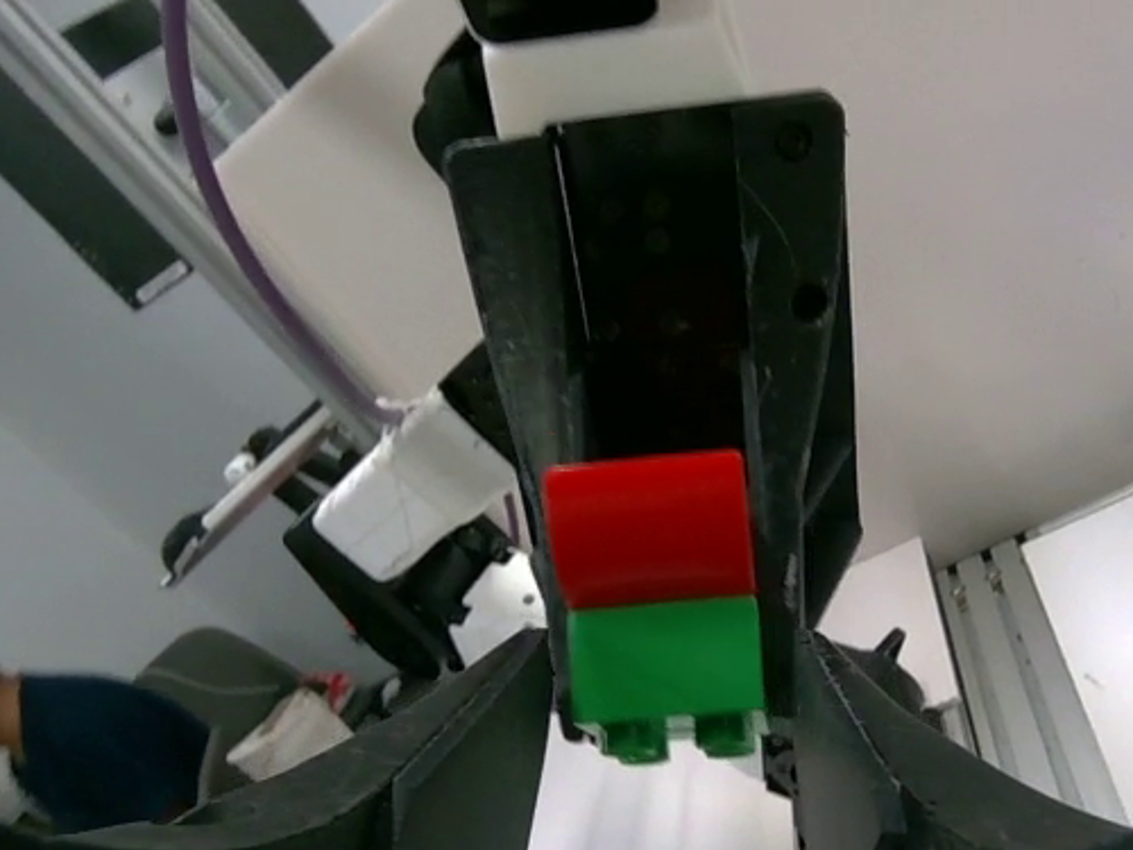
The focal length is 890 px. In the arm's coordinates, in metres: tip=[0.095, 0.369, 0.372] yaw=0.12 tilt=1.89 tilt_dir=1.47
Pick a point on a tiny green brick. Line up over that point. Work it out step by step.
Tiny green brick: at (649, 663)
Spot straight below the gripper: (666, 651)
Gap right in the image ≈ -0.002 m
Gap up in the image ≈ -0.003 m
Image right, in the arm's axes = (cos(yaw), sin(yaw)) = (cos(0.12), sin(0.12)) = (0.993, 0.120)
Image up, in the arm's axes = (-sin(yaw), cos(yaw)) = (-0.120, 0.993)
Move = gap right * image right + gap up * image up = -0.002 * (0.993, 0.120) + (-0.003) * (-0.120, 0.993) = (-0.002, -0.003) m
Goal = tip + move = (0.095, 0.369) + (-0.002, -0.003) = (0.093, 0.366) m
Length of the move = sqrt((-0.002)^2 + (-0.003)^2) = 0.004 m
Already lined up (within 0.02 m)? 0.004 < 0.02, so yes
